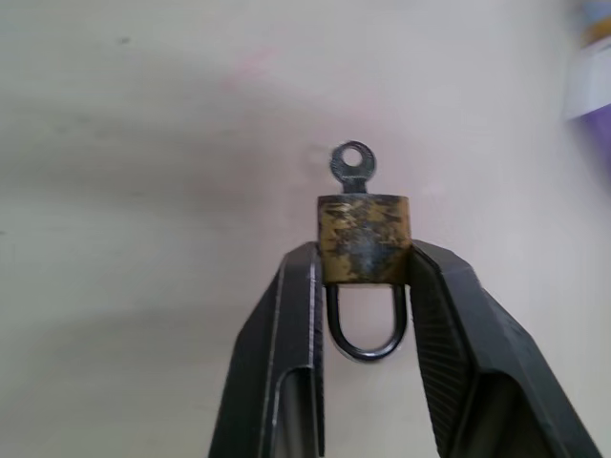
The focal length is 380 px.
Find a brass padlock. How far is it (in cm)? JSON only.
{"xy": [364, 228], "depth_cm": 9.4}
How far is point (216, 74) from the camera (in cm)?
11.7
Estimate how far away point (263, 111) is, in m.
0.12
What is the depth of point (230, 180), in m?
0.11
